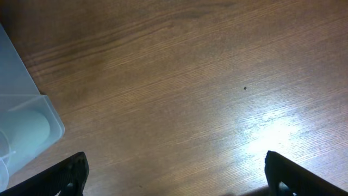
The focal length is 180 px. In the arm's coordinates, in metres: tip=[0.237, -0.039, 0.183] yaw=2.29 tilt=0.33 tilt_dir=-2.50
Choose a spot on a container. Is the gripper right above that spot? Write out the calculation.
Container: pixel (21, 114)
Spot straight below the gripper: (169, 107)
Error right in the image ≈ -0.231 m
Error up in the image ≈ -0.012 m
Image right, in the arm's axes = (cos(yaw), sin(yaw)) = (cos(2.29), sin(2.29)) = (-0.659, 0.752)
Image up, in the arm's axes = (-sin(yaw), cos(yaw)) = (-0.752, -0.659)
Move = error right × image right + error up × image up = -0.231 × (-0.659, 0.752) + (-0.012) × (-0.752, -0.659) = (0.161, -0.166) m
Goal = tip + move = (0.237, -0.039) + (0.161, -0.166) = (0.398, -0.205) m
Distance to move = √(0.161² + (-0.166)²) = 0.231 m
Lined up (within 0.02 m)? 0.231 ≥ 0.02, so no
